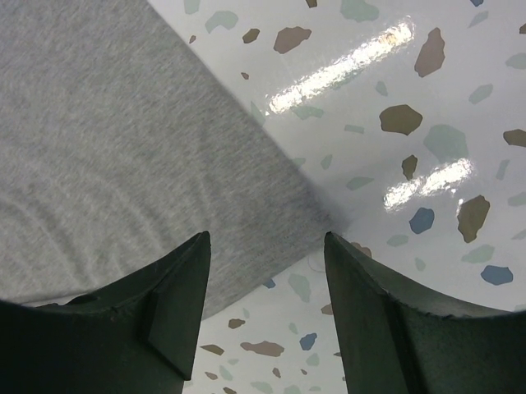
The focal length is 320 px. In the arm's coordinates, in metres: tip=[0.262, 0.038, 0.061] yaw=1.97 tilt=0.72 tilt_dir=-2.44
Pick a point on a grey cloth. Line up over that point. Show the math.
Grey cloth: at (130, 155)
Where the gripper would land: (289, 215)
Offset right in the image ≈ -0.107 m
Offset up in the image ≈ 0.035 m
Image right, in the arm's axes = (cos(yaw), sin(yaw)) = (cos(1.97), sin(1.97)) = (-0.389, 0.921)
Image up, in the arm's axes = (-sin(yaw), cos(yaw)) = (-0.921, -0.389)
Move = offset right × image right + offset up × image up = -0.107 × (-0.389, 0.921) + 0.035 × (-0.921, -0.389) = (0.009, -0.112) m
Goal = tip + move = (0.262, 0.038) + (0.009, -0.112) = (0.271, -0.074) m
Distance to move = √(0.009² + (-0.112)²) = 0.112 m
Lined up before moving (within 0.02 m)? 0.112 ≥ 0.02, so no
